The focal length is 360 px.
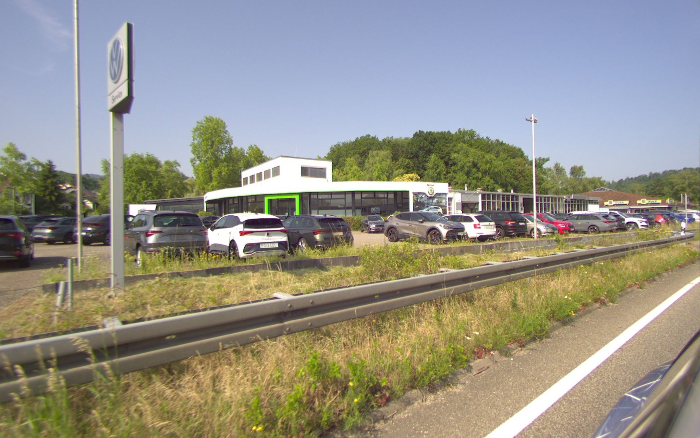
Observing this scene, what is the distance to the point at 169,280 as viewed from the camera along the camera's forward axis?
7866mm

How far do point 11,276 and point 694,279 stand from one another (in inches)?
645

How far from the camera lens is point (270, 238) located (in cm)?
1135

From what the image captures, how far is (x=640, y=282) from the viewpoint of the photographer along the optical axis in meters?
7.65

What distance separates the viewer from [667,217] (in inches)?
1260

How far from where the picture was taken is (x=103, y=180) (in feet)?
239

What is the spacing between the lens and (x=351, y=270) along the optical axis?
10092 mm

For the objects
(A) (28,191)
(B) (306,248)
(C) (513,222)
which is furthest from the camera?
(A) (28,191)

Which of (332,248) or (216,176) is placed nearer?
(332,248)

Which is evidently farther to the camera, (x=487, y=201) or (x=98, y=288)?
(x=487, y=201)

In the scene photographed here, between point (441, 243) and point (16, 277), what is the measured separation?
1333 centimetres

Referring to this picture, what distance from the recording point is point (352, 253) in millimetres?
11251

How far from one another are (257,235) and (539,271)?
7.85 metres

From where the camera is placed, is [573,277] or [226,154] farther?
[226,154]

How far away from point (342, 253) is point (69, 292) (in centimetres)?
692

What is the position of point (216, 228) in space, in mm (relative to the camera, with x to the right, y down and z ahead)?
(-4549, 474, 12762)

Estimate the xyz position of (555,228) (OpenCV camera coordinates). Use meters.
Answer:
(12.56, 0.77, 21.66)

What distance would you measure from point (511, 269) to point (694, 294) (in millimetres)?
4353

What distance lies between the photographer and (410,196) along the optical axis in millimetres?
37232

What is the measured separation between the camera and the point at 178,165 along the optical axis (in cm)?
6520

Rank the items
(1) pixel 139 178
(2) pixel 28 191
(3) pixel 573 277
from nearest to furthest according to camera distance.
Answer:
1. (3) pixel 573 277
2. (2) pixel 28 191
3. (1) pixel 139 178

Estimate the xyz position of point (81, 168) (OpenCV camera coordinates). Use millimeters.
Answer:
(-6052, -1020, 8303)

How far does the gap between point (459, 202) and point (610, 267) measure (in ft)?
138
